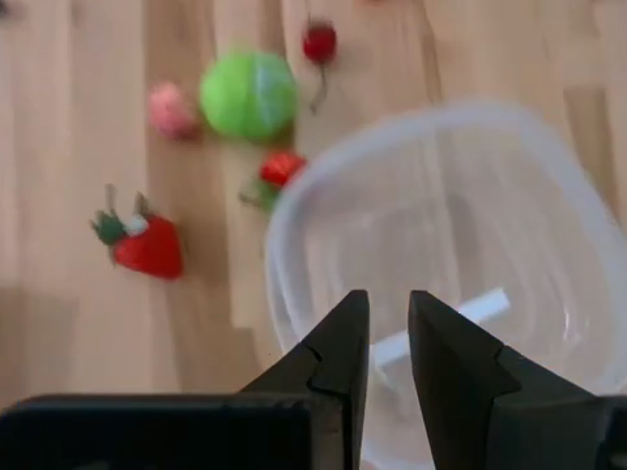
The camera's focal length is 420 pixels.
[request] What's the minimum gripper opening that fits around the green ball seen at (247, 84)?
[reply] 5.3cm
